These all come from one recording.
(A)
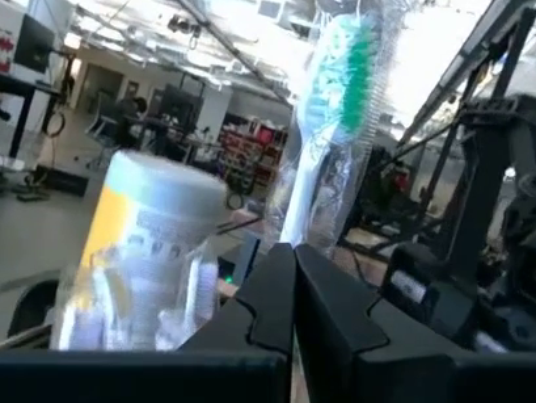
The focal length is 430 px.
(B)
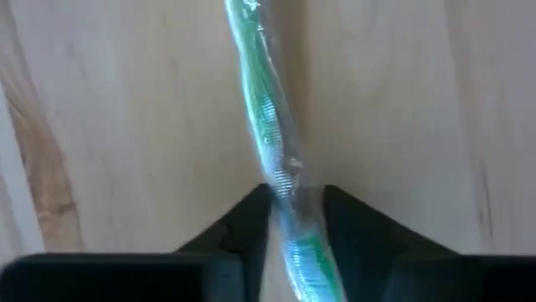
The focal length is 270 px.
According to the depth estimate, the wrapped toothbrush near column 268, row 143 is 0.3ft from the camera.
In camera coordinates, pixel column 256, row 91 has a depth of 0.3ft.
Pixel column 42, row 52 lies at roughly 0.3ft from the camera.
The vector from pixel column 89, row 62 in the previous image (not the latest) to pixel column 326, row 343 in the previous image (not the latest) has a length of 16.5ft.
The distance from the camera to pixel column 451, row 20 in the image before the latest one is 11.8ft.
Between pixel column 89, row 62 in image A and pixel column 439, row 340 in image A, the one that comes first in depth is pixel column 439, row 340 in image A.
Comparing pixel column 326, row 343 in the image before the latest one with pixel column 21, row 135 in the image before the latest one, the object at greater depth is pixel column 21, row 135 in the image before the latest one.
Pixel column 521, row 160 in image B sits 0.3ft from the camera.
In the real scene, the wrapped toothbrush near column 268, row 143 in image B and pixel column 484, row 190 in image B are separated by 0.3ft, point to point.
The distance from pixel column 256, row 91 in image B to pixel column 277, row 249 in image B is 0.2ft.
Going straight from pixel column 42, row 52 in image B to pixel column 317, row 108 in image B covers 0.3ft.
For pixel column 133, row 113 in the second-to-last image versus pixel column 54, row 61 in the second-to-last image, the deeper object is pixel column 133, row 113 in the second-to-last image.
